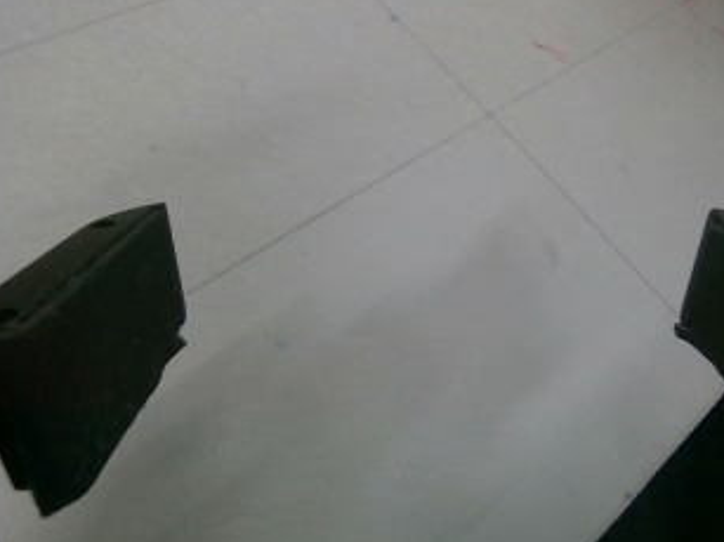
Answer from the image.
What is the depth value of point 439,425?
Depth: 12.5 cm.
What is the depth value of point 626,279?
Depth: 14.7 cm.
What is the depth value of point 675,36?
Depth: 19.4 cm.
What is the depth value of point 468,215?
Depth: 15.0 cm.
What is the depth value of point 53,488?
Depth: 6.4 cm.
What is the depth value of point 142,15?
Depth: 16.6 cm.
